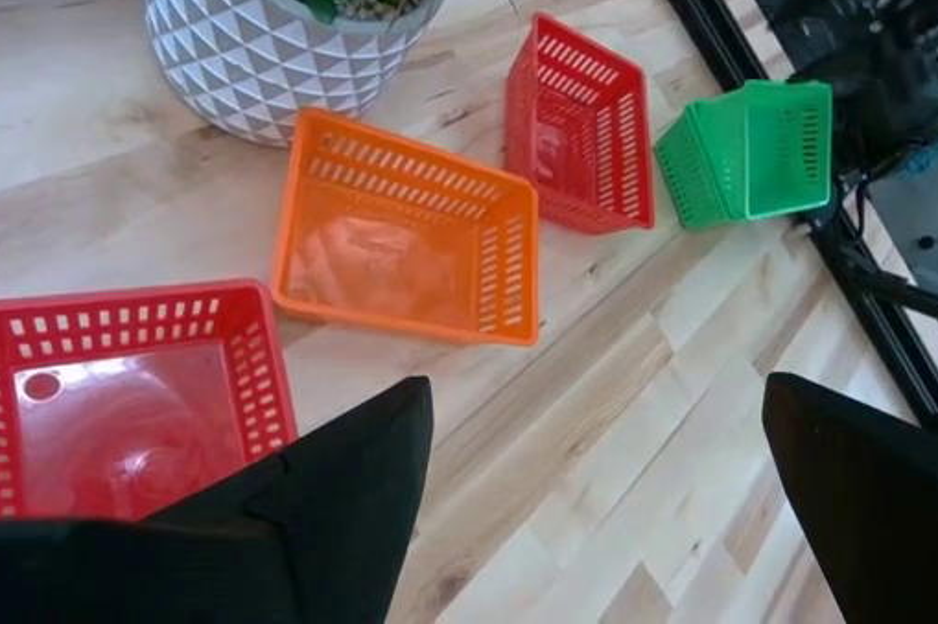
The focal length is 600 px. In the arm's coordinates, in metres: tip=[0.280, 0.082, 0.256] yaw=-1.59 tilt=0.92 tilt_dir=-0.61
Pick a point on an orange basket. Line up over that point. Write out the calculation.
Orange basket: at (410, 221)
Where the gripper would land: (263, 487)
Error right in the image: about 0.064 m
Error up in the image: about 0.174 m
Image right, in the arm's axes = (cos(yaw), sin(yaw)) = (cos(-1.59), sin(-1.59)) = (-0.019, -1.000)
Image up, in the arm's axes = (-sin(yaw), cos(yaw)) = (1.000, -0.019)
Move = error right * image right + error up * image up = 0.064 * (-0.019, -1.000) + 0.174 * (1.000, -0.019) = (0.173, -0.067) m
Target = tip + move = (0.280, 0.082) + (0.173, -0.067) = (0.453, 0.015) m
Length of the move = sqrt(0.173^2 + (-0.067)^2) = 0.186 m
Already lined up (within 0.02 m)? 0.186 >= 0.02, so no
